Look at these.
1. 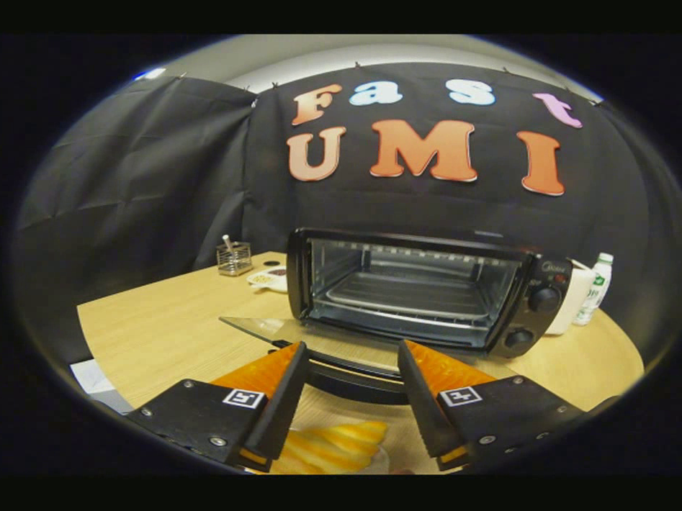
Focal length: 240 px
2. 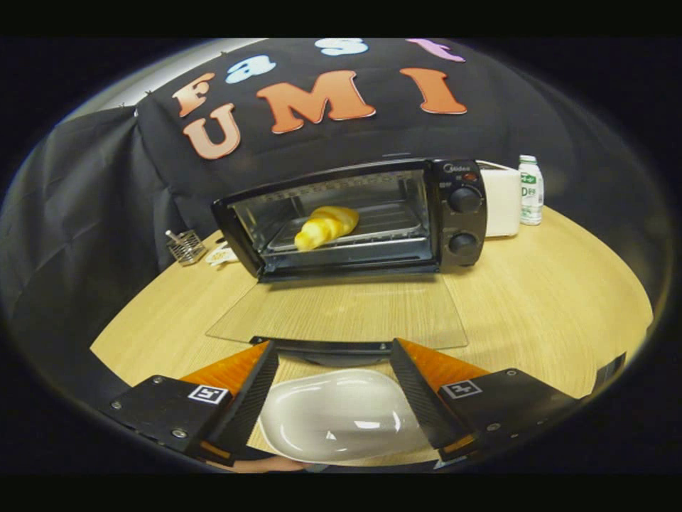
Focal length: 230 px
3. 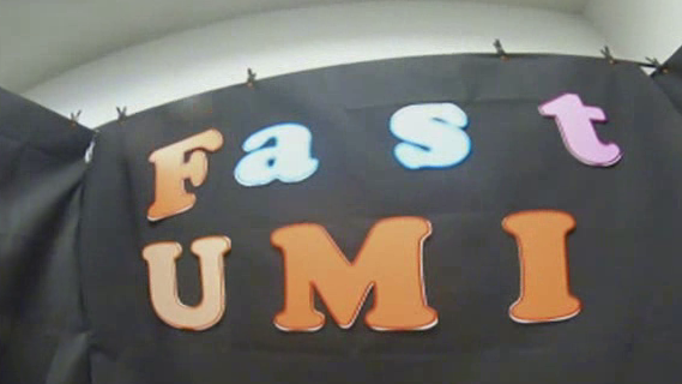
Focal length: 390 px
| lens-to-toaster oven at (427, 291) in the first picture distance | 37.2 cm |
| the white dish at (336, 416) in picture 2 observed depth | 15.6 cm |
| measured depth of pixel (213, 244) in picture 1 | 107.5 cm |
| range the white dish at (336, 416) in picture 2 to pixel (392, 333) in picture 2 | 12.2 cm |
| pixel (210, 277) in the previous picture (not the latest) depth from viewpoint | 50.7 cm |
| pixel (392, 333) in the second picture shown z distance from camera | 24.3 cm |
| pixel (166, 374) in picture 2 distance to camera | 22.8 cm |
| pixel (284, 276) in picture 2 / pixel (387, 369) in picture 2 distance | 23.2 cm |
